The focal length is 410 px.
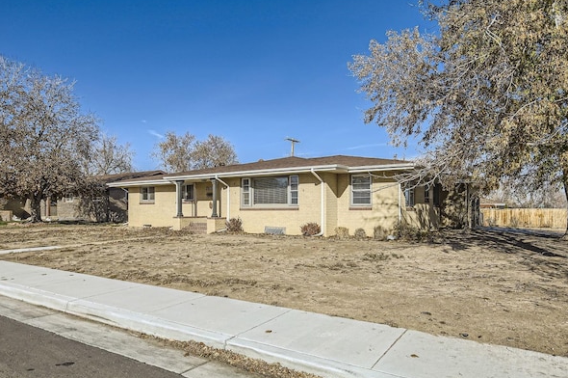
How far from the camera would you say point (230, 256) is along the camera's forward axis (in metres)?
12.3

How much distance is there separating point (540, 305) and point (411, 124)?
21.1 feet

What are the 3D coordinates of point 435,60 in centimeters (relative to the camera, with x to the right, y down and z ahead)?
(393, -332, 1046)

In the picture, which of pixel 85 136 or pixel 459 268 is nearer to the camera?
pixel 459 268

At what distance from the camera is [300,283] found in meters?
8.24

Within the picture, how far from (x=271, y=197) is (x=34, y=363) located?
49.7 feet

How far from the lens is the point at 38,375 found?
4.16 meters

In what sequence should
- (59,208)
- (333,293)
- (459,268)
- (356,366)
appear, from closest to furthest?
(356,366) → (333,293) → (459,268) → (59,208)

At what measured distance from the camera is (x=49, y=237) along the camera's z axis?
19.0m

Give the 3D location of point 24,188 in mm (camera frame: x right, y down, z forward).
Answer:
(-16440, -21, 26057)

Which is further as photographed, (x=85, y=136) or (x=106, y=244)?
(x=85, y=136)

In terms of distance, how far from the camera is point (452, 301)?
21.7 ft

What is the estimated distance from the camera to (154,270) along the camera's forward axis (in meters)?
10.0

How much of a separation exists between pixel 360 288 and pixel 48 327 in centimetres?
519

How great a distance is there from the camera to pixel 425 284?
7.94m

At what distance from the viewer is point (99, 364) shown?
177 inches

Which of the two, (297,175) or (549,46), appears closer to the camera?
(549,46)

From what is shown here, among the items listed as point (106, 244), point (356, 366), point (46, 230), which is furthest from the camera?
point (46, 230)

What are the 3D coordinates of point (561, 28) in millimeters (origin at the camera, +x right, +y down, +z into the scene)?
(5321, -3068, 7699)

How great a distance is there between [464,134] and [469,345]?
22.6 feet

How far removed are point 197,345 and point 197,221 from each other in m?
17.2

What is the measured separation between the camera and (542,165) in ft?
32.3

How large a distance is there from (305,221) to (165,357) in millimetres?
13409
